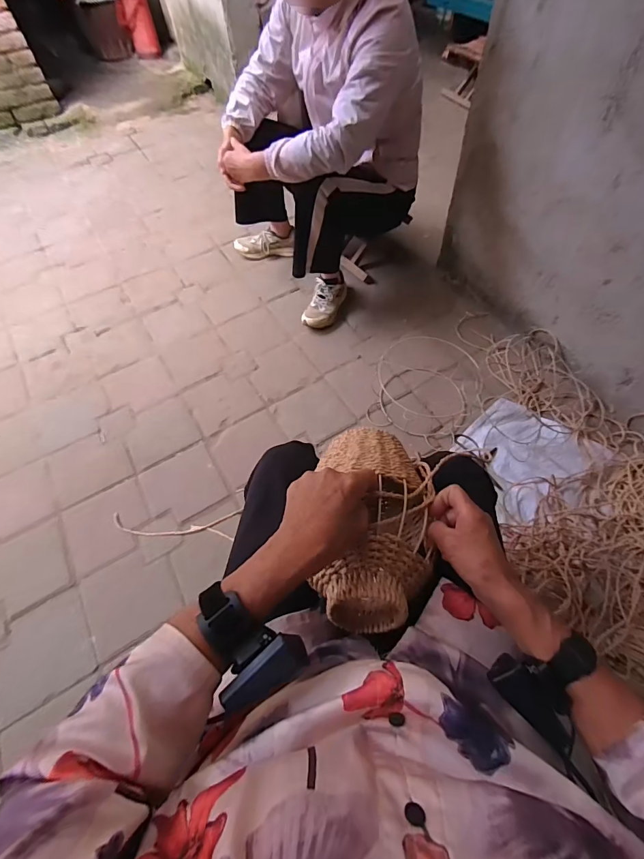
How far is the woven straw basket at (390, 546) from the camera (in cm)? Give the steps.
Endpoints: (378, 428), (367, 634)
Physical size ≈ 25.0 cm
Apparent size = sqrt((378 - 367)^2 + (634 - 428)^2) = 206 px
Focal length ≈ 390 px
Depth = focal length * physical size / apparent size = 390 * 25.0 / 206 = 47.3 cm
